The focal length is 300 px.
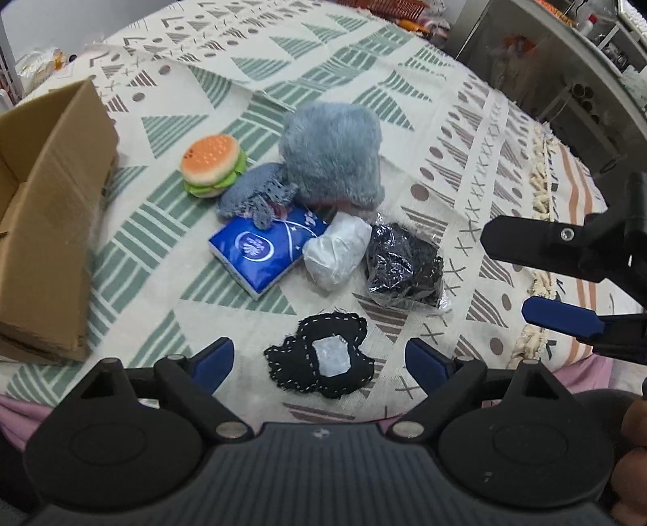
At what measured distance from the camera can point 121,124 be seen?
9.57 inches

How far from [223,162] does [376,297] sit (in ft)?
0.469

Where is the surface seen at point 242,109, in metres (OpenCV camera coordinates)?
(-0.077, -0.159, 0.261)

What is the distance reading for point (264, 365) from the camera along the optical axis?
17.9 centimetres

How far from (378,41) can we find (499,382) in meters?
0.508

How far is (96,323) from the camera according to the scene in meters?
0.164

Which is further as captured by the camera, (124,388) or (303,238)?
(303,238)

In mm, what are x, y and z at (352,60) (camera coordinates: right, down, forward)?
(44, -285, 338)

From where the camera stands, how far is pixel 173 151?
0.234m

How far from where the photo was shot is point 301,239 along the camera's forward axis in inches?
7.68

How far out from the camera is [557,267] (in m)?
0.077

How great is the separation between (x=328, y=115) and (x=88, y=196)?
177mm

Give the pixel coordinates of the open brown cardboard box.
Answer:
(48,226)

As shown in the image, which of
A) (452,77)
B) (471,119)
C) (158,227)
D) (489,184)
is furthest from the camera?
(452,77)

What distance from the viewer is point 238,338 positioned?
18.3cm

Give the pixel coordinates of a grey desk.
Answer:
(566,60)

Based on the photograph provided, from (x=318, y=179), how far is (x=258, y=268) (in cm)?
6.5

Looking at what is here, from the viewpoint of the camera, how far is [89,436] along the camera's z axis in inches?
1.77

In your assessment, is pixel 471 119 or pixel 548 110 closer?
pixel 471 119
